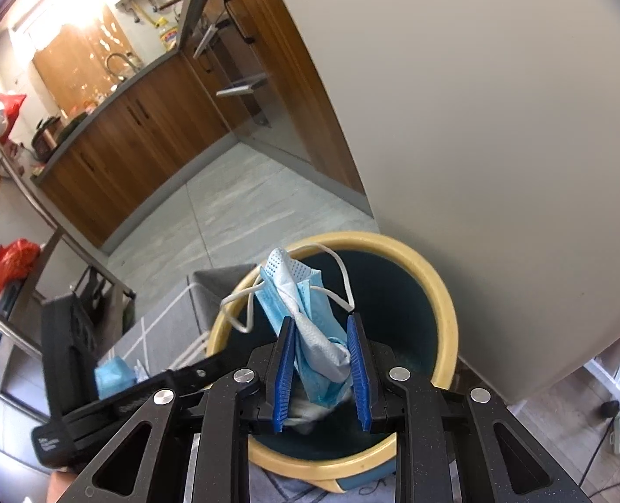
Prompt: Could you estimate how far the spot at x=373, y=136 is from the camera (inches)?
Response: 8.7 inches

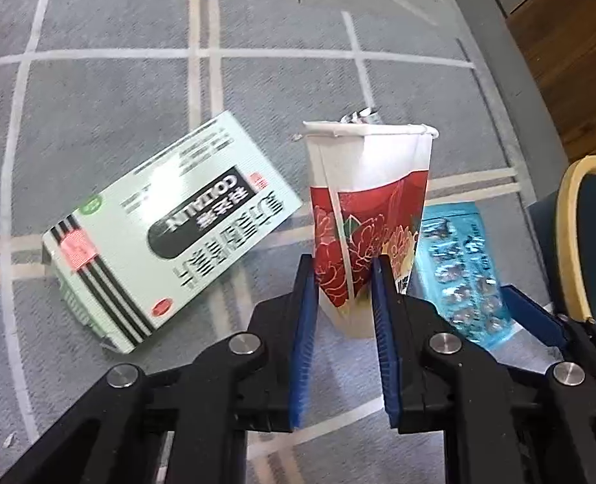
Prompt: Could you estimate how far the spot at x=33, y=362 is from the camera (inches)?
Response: 6.4 inches

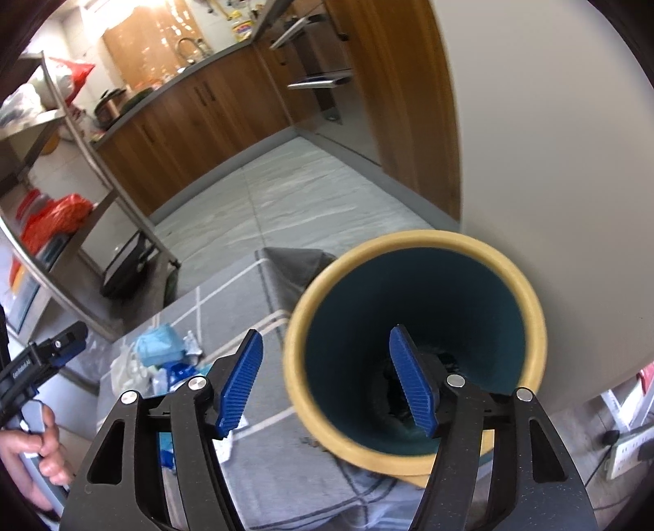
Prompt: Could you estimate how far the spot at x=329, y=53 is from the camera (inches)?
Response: 19.9 inches

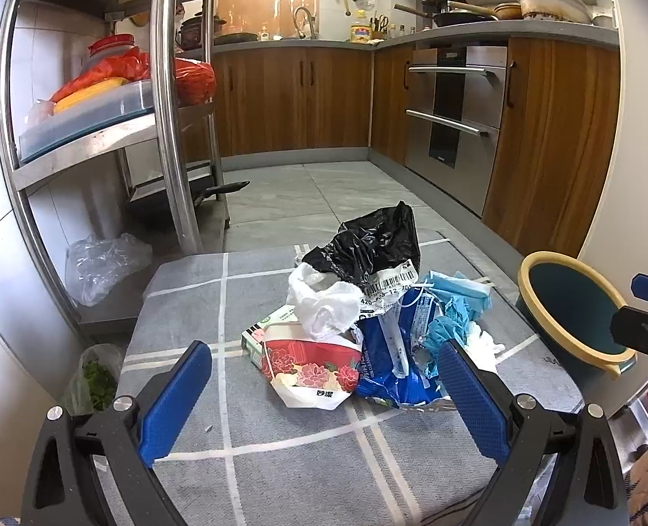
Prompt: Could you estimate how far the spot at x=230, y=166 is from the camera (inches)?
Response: 62.5 inches

